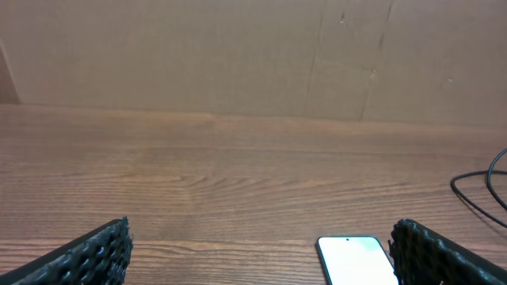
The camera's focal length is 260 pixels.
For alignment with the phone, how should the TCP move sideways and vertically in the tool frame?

4.3 inches to the right / 6.5 inches down.

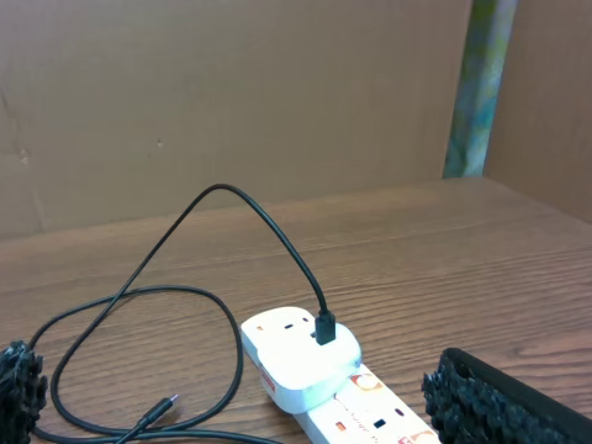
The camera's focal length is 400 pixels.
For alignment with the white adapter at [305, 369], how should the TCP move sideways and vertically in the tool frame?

1.5 inches to the right / 4.8 inches down.

